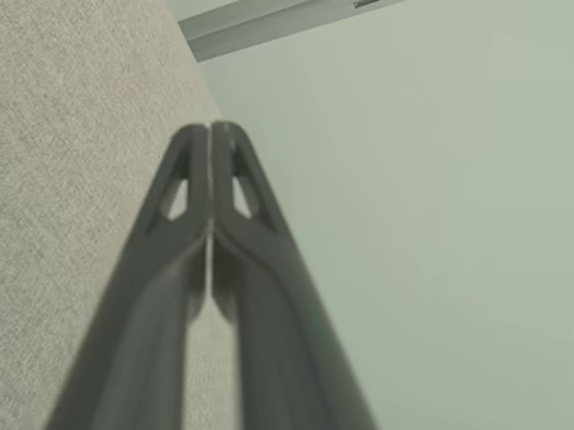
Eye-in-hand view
[request] How far is the point at (x=558, y=202) from where the picture was taken? No need to be exact. Tell me briefly.
[reply] 92 cm.
[request] So how far away from us is the point at (x=428, y=414) in this picture? No need to be exact. Tell me briefly.
[reply] Estimated at 129 cm.
[request] What's the depth to the point at (x=283, y=114)? No need to be exact. Tell me briefly.
[reply] It's roughly 85 cm from the lens.
[request] What's the camera depth reading for the point at (x=345, y=285)? No need to be exact. Tell me briefly.
[reply] Maybe 107 cm.
[request] Camera-wise, the point at (x=37, y=371) or the point at (x=374, y=168), which is closer? Tell me briefly.
[reply] Closer: the point at (x=37, y=371)
[request] Checking: how far is the point at (x=283, y=114) from the point at (x=558, y=202)? No need to be exact. Tell me briefly.
[reply] About 41 cm, straight-line.
[request] the depth at the point at (x=63, y=211)? No need to be exact. Tell me briefly.
[reply] Depth: 23 cm.
